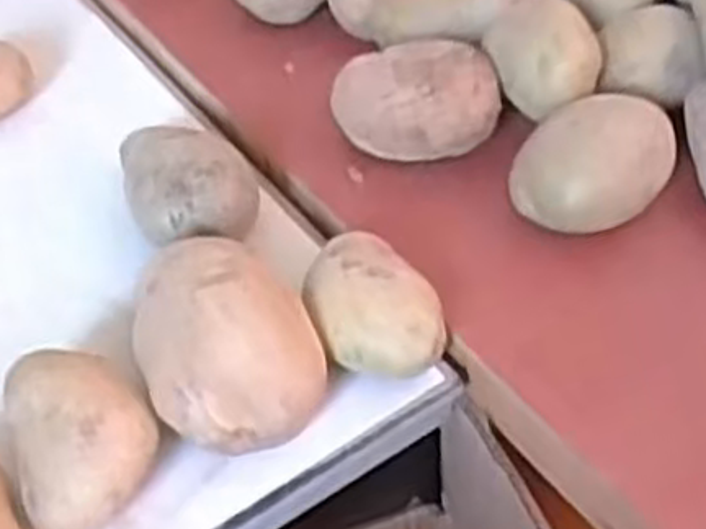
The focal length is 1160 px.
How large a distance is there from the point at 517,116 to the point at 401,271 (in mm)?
117

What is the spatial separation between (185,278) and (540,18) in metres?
0.210

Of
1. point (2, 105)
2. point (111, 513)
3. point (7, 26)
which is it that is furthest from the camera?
point (7, 26)

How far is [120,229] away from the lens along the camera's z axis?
586mm

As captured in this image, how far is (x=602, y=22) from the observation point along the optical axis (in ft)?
1.937

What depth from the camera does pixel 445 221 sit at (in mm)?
556

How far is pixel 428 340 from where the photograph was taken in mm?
489

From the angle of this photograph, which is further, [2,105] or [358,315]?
[2,105]

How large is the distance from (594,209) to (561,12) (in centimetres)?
9.5

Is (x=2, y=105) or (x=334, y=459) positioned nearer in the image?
(x=334, y=459)

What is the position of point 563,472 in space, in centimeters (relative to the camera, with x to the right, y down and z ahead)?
(8.8, 8.7, 48.4)

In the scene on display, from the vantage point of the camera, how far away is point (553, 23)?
546 mm

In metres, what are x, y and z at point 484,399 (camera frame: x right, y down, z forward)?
(0.058, 0.060, 0.512)

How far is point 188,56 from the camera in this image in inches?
25.67

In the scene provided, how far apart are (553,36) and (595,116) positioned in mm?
51

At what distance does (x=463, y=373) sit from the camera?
20.42 inches

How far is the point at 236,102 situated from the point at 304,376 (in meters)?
0.207

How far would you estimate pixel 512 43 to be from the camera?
0.557 metres

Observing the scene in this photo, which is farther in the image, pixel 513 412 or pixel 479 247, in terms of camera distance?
pixel 479 247

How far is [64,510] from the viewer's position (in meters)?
0.446

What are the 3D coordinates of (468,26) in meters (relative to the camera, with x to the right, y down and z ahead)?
(0.057, -0.117, 0.586)

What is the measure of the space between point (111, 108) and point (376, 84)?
0.532ft

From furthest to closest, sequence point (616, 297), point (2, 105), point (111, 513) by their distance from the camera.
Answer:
point (2, 105) > point (616, 297) > point (111, 513)
